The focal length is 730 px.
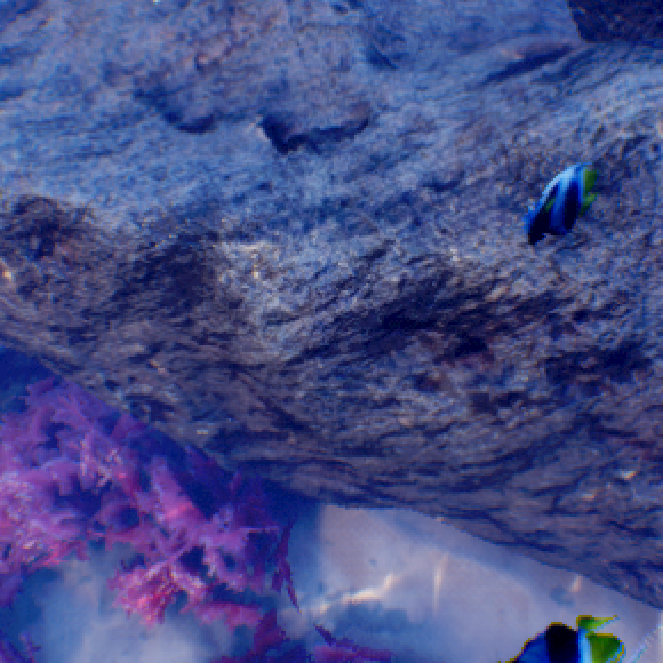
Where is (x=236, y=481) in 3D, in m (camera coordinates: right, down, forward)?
(-0.75, 1.16, 5.94)

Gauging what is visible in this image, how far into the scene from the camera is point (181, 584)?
17.8ft

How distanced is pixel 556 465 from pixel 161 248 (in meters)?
2.77

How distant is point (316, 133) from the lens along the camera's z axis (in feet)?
13.4

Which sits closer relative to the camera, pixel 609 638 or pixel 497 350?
pixel 609 638

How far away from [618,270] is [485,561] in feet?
9.97

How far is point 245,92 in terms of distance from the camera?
436 centimetres

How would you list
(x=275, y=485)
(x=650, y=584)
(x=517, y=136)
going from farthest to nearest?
(x=275, y=485) → (x=650, y=584) → (x=517, y=136)

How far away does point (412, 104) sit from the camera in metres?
4.10

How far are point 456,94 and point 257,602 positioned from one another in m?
3.99

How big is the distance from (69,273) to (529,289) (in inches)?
104

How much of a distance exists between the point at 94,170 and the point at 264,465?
2654 mm

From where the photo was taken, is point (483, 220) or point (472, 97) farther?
point (472, 97)

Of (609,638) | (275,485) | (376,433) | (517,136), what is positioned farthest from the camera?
(275,485)

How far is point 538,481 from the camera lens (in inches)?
190

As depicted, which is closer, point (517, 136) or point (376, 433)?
point (517, 136)

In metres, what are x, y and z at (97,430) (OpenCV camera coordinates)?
(-1.91, 0.79, 6.10)

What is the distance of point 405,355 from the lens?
4.12 m

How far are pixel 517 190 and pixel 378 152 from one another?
787 mm

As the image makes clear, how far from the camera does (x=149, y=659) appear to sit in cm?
563

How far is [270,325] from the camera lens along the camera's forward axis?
4002mm

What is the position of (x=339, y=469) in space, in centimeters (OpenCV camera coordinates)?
(6, 97, 537)

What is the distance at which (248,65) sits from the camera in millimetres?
4410
